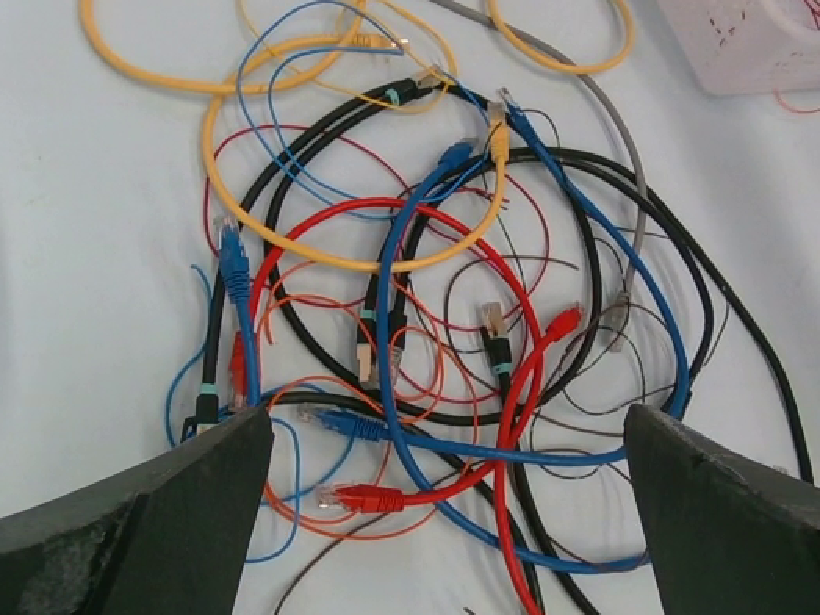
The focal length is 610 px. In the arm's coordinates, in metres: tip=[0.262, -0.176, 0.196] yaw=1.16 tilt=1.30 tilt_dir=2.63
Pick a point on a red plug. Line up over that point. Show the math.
Red plug: pixel (365, 499)
Going straight down, the gripper lands at: (341, 510)
Error right in the picture: about 0.010 m
Error up in the picture: about 0.004 m
Picture right, in the arm's axes = (cos(yaw), sin(yaw)) = (cos(1.16), sin(1.16)) = (0.399, 0.917)
Picture up, in the arm's axes = (-sin(yaw), cos(yaw)) = (-0.917, 0.399)
Move = error right * picture right + error up * picture up = 0.010 * (0.399, 0.917) + 0.004 * (-0.917, 0.399) = (0.000, 0.011) m
Target = tip + move = (0.262, -0.176) + (0.000, 0.011) = (0.262, -0.165) m
Distance to move = sqrt(0.000^2 + 0.011^2) = 0.011 m
Lined up already (within 0.02 m)? 0.011 < 0.02, so yes
